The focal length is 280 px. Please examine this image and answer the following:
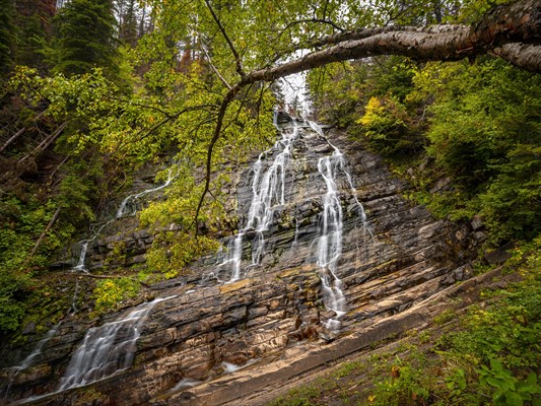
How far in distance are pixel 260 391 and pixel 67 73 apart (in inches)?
685

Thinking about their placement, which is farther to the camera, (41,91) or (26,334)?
(26,334)

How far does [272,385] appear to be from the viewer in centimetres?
630

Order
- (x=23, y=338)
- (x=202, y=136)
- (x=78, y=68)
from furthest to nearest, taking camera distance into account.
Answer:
(x=78, y=68) → (x=23, y=338) → (x=202, y=136)

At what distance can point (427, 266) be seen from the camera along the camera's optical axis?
9.60 metres

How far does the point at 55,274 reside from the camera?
12.0 meters

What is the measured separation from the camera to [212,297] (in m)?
9.68

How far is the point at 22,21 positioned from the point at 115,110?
30.0 m

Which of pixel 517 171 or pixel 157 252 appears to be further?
pixel 517 171

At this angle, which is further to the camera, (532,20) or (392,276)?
(392,276)

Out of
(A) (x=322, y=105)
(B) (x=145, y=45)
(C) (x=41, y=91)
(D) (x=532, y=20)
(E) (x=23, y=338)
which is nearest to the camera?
(D) (x=532, y=20)

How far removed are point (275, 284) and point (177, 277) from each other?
14.9ft

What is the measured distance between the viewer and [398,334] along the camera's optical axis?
256 inches

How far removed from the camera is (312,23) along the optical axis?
4.42 meters

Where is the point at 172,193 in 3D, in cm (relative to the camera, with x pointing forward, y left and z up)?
(526, 190, 19)

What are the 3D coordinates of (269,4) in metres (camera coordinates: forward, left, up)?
(4.24, 0.02, 3.03)

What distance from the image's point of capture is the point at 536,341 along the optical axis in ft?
8.65

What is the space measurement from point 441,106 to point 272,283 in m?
9.70

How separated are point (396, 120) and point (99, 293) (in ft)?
51.4

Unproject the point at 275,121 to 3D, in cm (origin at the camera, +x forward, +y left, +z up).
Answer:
(2292, -37, 674)

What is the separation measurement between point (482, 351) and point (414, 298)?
19.0ft

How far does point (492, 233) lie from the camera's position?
327 inches

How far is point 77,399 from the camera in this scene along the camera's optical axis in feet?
23.8
